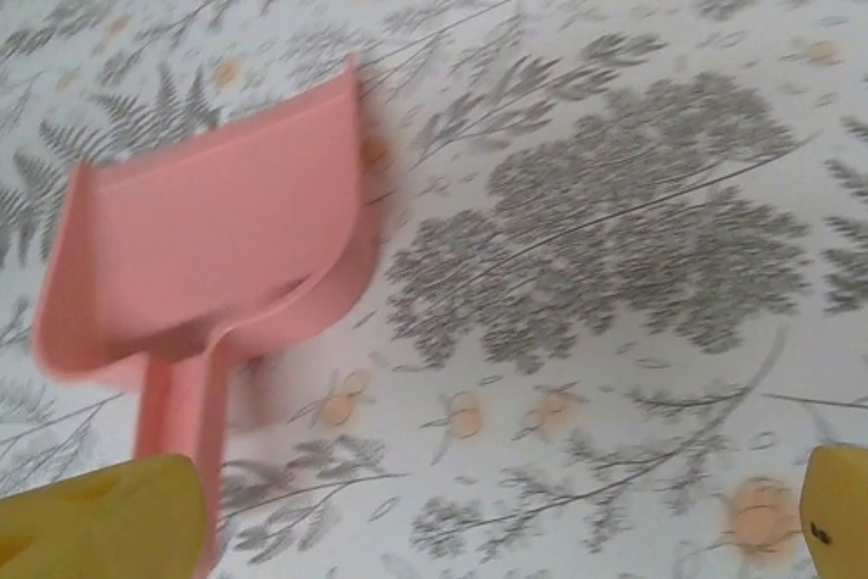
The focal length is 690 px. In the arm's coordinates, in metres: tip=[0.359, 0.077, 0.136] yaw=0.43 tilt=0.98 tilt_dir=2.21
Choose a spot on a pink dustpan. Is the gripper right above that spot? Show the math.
Pink dustpan: at (218, 243)
Spot straight below the gripper: (628, 547)
Offset right in the image ~ -0.157 m
Offset up in the image ~ 0.123 m
Image right, in the arm's axes = (cos(yaw), sin(yaw)) = (cos(0.43), sin(0.43)) = (0.909, 0.417)
Image up, in the arm's axes = (-sin(yaw), cos(yaw)) = (-0.417, 0.909)
Move = offset right * image right + offset up * image up = -0.157 * (0.909, 0.417) + 0.123 * (-0.417, 0.909) = (-0.194, 0.046) m
Goal = tip + move = (0.359, 0.077) + (-0.194, 0.046) = (0.165, 0.123) m
Length of the move = sqrt((-0.194)**2 + 0.046**2) = 0.199 m
Lined up (within 0.02 m)? 0.199 >= 0.02, so no
